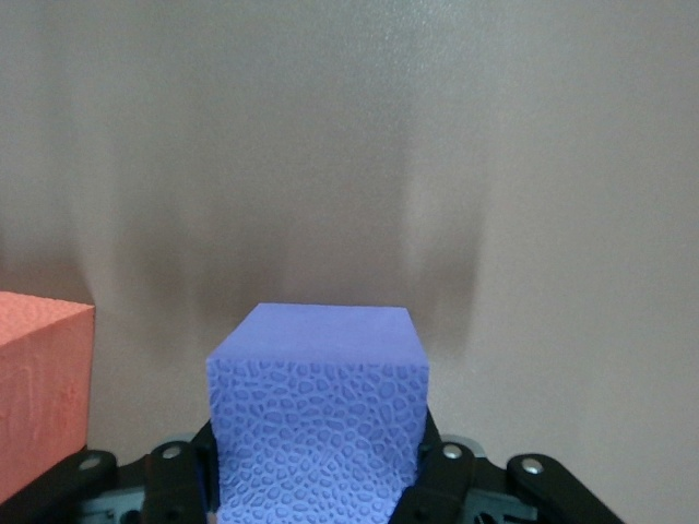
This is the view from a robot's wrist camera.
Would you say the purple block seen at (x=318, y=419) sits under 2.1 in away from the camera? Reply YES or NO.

NO

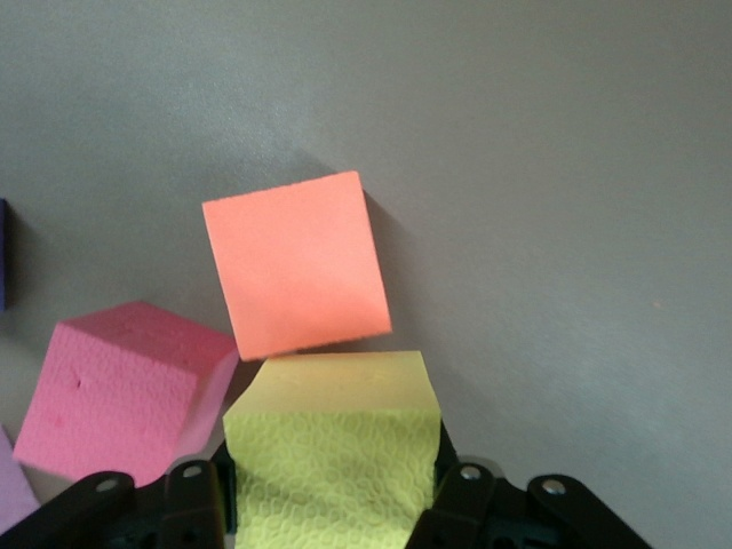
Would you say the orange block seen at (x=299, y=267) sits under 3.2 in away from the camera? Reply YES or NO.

NO

